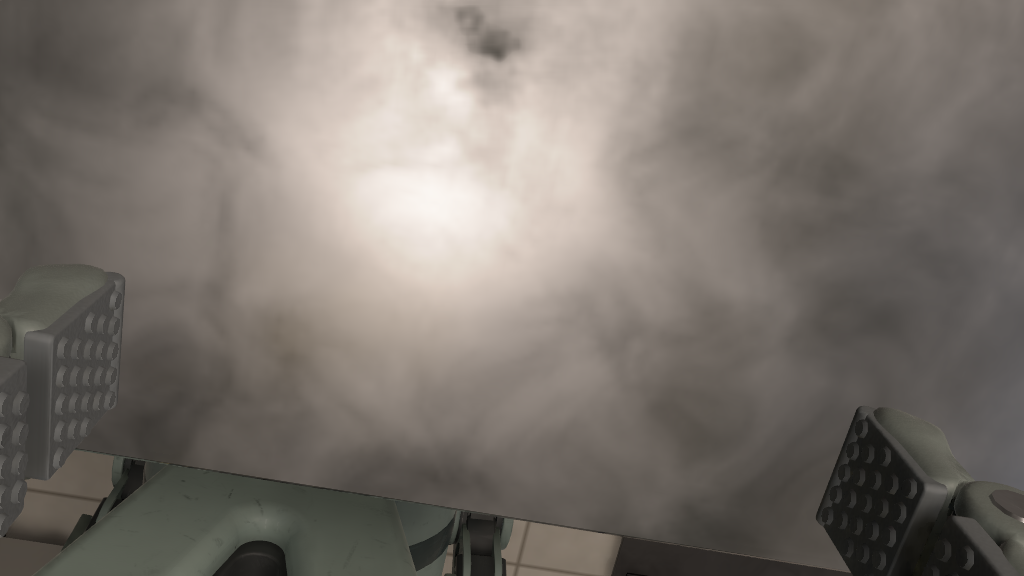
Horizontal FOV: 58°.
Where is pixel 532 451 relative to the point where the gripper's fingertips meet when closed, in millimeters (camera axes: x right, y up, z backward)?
(11, -47, -217)

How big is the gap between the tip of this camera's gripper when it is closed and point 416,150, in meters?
0.19

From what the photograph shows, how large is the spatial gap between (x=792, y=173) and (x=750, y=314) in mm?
55

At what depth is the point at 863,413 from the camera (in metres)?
0.15

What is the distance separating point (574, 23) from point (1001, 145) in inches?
6.23

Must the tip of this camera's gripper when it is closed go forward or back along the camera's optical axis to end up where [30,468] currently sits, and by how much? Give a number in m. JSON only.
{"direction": "back", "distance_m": 0.025}

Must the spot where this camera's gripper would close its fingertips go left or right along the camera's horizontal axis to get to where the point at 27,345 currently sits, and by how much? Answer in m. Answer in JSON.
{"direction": "left", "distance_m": 0.058}

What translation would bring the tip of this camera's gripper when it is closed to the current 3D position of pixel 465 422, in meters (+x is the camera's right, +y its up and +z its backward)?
(-0.015, -0.034, -0.211)

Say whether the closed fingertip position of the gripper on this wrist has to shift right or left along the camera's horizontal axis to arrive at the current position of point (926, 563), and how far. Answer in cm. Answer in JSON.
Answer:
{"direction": "right", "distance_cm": 6.3}

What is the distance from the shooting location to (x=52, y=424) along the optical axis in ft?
0.40

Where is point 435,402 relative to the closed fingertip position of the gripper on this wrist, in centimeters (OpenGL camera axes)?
(-2.6, -2.6, -20.8)

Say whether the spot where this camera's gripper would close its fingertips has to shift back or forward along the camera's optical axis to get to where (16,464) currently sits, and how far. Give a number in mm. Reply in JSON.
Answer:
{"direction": "back", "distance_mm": 37}

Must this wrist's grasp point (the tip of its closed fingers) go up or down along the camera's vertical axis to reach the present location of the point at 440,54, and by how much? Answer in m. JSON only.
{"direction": "up", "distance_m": 0.097}

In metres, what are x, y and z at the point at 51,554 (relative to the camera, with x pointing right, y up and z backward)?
(-0.678, -0.392, -1.357)

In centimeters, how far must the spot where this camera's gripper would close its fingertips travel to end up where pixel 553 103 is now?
18.7

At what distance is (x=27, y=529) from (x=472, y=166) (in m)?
1.39

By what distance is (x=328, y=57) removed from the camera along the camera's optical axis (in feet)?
1.01

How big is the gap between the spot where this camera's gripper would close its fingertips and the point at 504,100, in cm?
18.6

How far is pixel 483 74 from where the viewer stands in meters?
0.31

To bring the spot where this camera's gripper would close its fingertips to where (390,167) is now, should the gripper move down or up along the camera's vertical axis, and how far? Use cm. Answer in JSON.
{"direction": "up", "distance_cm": 6.1}
